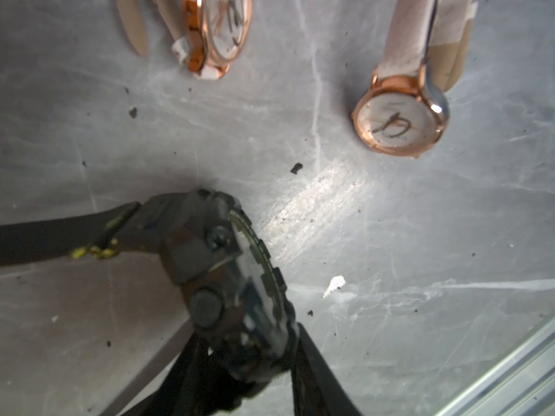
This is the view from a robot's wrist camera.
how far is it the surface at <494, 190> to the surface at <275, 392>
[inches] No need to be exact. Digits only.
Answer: 6
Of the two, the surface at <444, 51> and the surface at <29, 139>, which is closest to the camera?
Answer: surface at <29, 139>
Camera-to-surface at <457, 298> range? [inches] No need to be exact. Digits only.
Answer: 6
